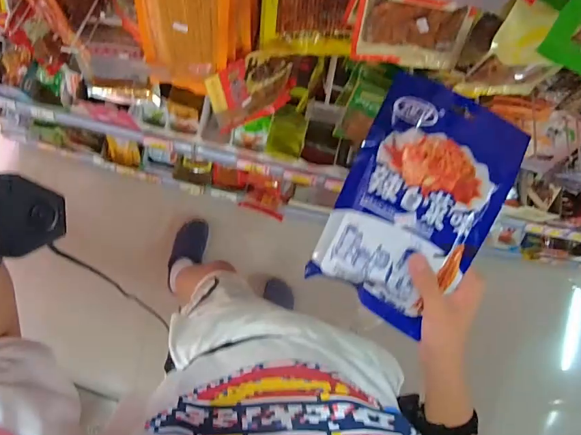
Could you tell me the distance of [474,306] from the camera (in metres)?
0.416

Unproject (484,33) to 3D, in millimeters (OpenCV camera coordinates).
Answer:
(297, -264, 536)

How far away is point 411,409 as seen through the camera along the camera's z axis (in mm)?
464

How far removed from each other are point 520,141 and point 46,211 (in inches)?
16.81

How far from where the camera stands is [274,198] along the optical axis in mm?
1337

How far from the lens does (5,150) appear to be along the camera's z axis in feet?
4.641

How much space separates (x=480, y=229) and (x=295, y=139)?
655 millimetres

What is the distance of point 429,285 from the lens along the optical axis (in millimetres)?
407

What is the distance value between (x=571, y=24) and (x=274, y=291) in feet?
4.187

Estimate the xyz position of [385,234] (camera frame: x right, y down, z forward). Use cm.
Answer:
(9.4, 1.8, 41.0)

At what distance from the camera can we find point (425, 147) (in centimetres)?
40.0

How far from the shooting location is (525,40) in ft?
1.379

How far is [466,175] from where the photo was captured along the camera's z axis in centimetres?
39.6

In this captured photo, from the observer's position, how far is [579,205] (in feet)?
3.458

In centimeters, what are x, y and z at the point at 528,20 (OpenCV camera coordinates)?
(27.4, -21.0, 37.9)
